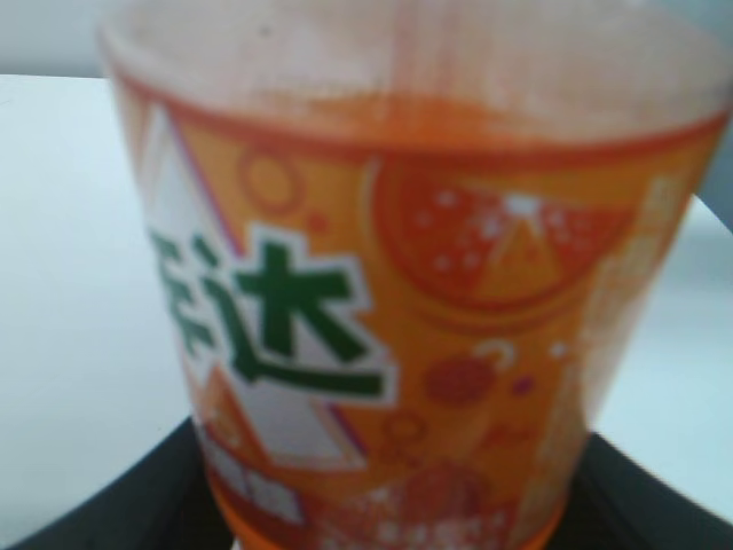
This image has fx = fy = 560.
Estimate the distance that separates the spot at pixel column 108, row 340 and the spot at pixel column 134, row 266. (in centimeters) It's about 4.6 centimeters.
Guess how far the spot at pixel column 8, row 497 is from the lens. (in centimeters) 16.4 centimeters from the camera.
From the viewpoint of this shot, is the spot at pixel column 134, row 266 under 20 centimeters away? no
